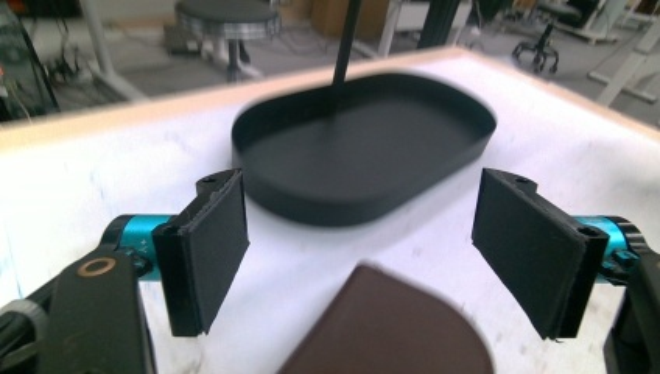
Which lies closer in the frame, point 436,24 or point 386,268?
point 386,268

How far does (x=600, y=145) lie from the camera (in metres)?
0.42

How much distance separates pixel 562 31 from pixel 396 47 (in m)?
2.54

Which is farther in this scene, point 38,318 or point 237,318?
point 237,318

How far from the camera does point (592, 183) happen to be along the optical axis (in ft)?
1.15

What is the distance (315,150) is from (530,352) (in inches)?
8.67

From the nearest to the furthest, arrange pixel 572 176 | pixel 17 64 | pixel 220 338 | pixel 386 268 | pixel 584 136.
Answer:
pixel 220 338 < pixel 386 268 < pixel 572 176 < pixel 584 136 < pixel 17 64

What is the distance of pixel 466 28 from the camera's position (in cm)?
319.3

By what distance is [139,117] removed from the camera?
315 mm

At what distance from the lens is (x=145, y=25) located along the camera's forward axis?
2030mm

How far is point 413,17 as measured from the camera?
205.4 centimetres

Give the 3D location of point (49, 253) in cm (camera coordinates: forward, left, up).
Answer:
(19.7, 16.5, -3.9)

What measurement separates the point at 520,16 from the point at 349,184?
169.93 inches

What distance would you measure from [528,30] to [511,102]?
3.60 meters

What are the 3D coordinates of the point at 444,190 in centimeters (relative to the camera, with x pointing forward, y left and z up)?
(30.0, -10.2, -0.3)

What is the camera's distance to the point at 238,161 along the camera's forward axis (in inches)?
9.75

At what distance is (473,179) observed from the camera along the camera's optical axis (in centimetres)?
32.1

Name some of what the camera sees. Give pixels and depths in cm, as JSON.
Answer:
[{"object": "pouch", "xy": [389, 328], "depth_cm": 16.5}]
